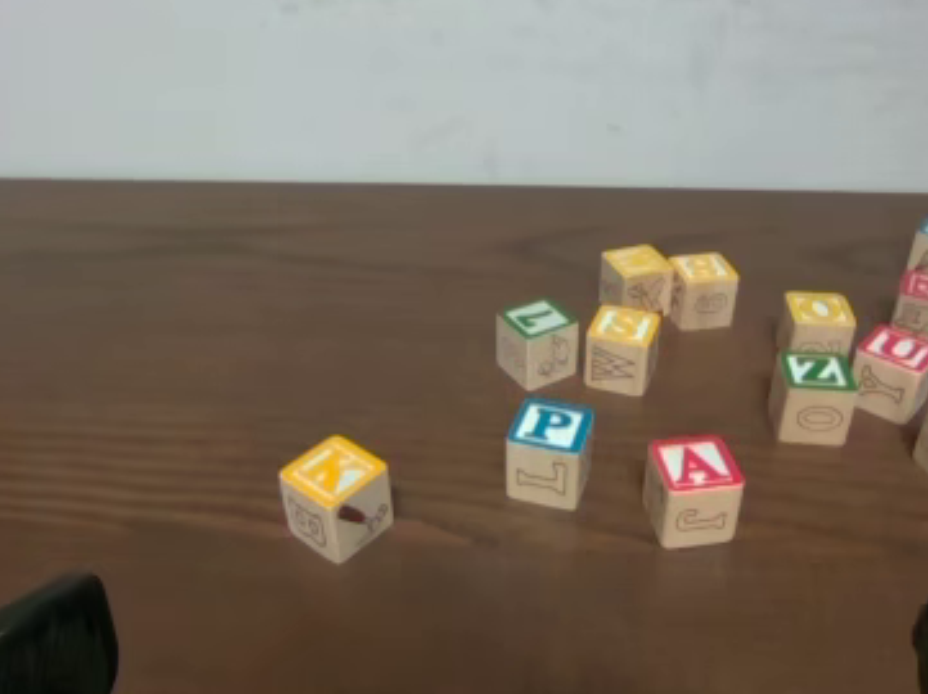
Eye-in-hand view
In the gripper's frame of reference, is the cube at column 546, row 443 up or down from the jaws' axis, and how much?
down: 11.2 centimeters
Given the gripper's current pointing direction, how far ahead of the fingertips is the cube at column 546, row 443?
20.3 centimeters
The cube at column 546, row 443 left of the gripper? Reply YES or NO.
NO
